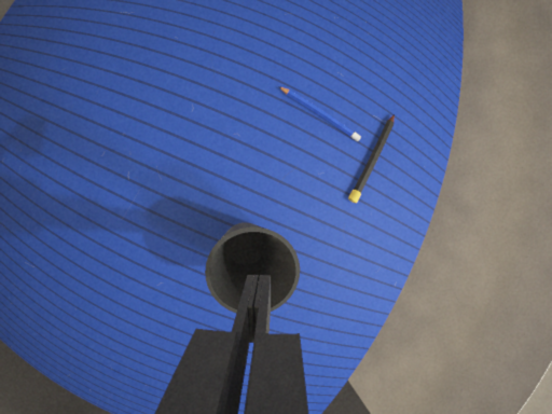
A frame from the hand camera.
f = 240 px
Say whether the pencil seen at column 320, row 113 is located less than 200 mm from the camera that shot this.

nope

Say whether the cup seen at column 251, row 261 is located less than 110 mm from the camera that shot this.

nope

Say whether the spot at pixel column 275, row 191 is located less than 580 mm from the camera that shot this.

yep

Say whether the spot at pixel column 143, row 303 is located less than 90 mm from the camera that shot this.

nope

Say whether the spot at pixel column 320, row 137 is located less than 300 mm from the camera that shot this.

yep

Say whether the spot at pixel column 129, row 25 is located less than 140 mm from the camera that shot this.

nope

